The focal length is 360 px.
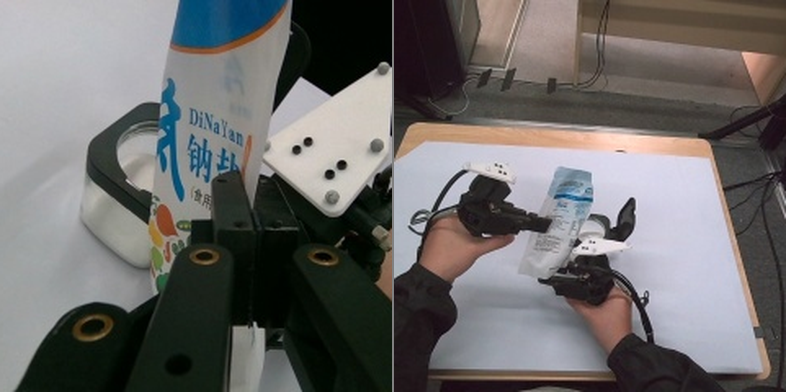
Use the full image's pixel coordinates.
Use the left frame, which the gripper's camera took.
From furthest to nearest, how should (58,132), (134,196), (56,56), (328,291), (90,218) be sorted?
(56,56)
(58,132)
(90,218)
(134,196)
(328,291)

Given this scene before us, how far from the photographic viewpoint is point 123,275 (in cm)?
25.4

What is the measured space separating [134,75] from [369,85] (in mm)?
255

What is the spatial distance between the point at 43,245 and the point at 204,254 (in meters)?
0.20

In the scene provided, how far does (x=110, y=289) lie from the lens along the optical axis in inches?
9.66

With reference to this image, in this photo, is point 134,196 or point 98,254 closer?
point 134,196

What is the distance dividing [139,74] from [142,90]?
0.076 feet

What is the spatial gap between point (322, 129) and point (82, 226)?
0.595ft

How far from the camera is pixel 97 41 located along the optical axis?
0.38m

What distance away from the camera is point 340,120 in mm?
164

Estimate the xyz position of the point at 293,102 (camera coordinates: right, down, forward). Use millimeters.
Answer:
(120, -116, 434)

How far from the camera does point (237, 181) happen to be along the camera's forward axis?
105mm

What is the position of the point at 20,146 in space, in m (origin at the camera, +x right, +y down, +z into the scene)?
(-0.138, -0.039, 0.282)

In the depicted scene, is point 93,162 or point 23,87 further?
point 23,87

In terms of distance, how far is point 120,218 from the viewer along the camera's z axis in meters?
0.22

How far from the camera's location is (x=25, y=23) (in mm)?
355

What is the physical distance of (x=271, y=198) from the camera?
98mm
